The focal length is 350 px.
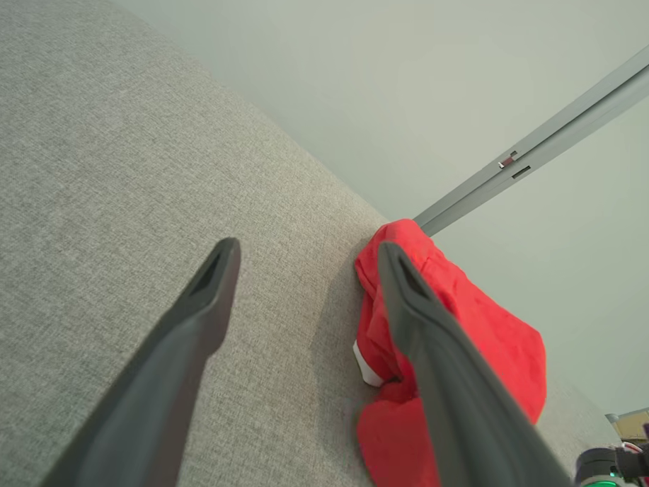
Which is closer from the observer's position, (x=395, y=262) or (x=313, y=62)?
(x=395, y=262)

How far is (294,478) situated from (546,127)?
2.181ft

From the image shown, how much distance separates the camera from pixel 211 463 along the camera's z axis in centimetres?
14.5

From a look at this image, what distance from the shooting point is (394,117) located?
0.597m

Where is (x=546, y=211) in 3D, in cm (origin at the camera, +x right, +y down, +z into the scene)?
(43.8, -6.4, 71.4)

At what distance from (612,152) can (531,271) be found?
0.955 ft

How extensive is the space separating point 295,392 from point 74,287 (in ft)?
0.397

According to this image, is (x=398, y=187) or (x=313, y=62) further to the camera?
(x=398, y=187)

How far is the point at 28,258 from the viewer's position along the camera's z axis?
0.444 ft

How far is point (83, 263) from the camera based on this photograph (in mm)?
150

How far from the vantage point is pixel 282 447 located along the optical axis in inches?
6.68

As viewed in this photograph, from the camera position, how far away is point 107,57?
0.238 m

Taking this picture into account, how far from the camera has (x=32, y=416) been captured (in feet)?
0.369

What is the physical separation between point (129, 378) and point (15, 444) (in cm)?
9.1

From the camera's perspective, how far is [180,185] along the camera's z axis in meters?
0.214

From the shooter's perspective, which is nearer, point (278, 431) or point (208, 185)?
point (278, 431)

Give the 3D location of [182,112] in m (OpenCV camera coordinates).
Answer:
(-0.109, -0.101, 0.259)

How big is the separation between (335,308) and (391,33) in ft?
1.461

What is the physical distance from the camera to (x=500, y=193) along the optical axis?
0.700m

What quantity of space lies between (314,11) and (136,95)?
1.167ft

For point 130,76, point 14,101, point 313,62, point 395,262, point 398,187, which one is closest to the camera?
point 395,262

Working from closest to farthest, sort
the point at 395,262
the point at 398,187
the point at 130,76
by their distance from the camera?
the point at 395,262 → the point at 130,76 → the point at 398,187

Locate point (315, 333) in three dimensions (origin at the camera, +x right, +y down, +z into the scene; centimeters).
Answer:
(-0.6, 5.7, 22.2)
